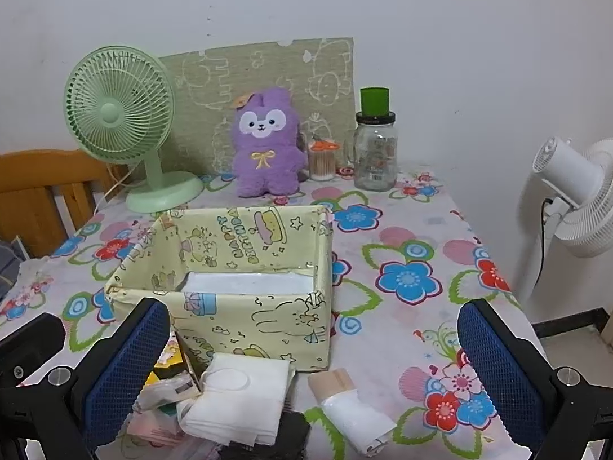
Suppose the green desk fan @ x=117, y=100 gets carried past the purple plush to its far side. Would it go left or right across the image? -> Right
Would a leftward swipe starting at the green desk fan @ x=117, y=100, as seen by the camera, head toward the purple plush? -> No
When the yellow cartoon-print box @ x=186, y=244 is dragged toward the photo's centre, which side of it leads, left or right? -> Right
